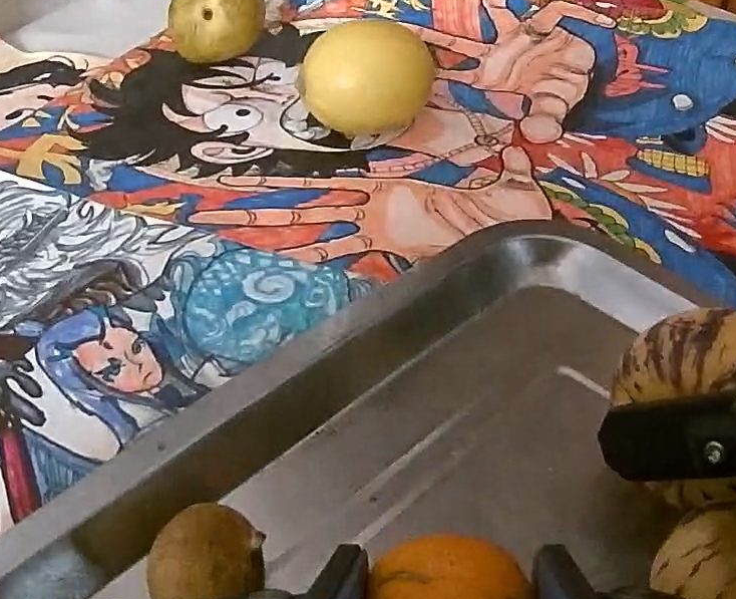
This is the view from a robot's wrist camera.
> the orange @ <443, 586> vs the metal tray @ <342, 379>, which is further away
metal tray
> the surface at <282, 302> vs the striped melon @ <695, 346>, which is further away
surface at <282, 302>
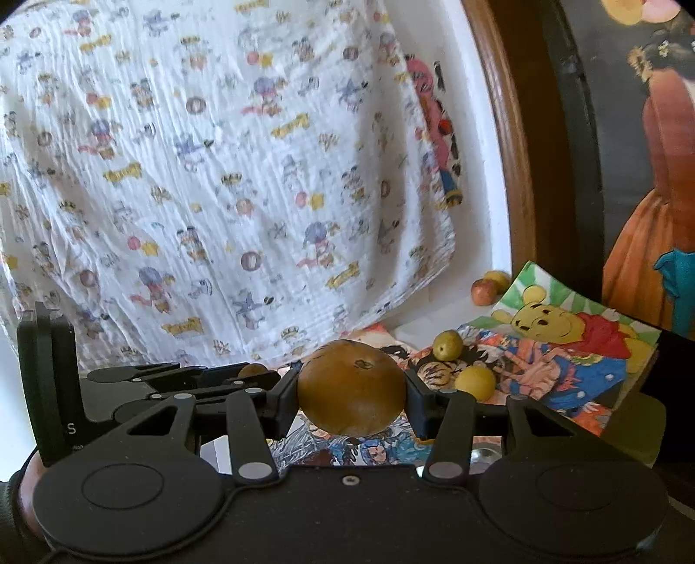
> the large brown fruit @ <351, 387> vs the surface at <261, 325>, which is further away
surface at <261, 325>
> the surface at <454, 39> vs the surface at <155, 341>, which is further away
surface at <454, 39>
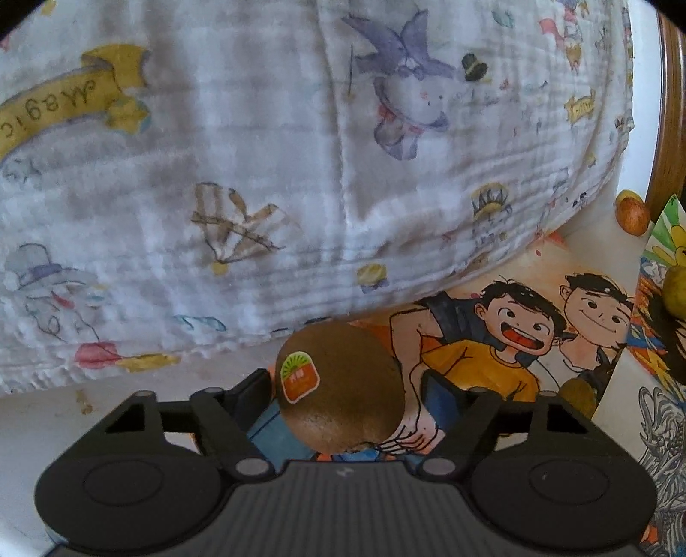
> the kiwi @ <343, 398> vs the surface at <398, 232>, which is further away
surface at <398, 232>
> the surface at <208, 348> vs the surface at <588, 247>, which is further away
surface at <588, 247>
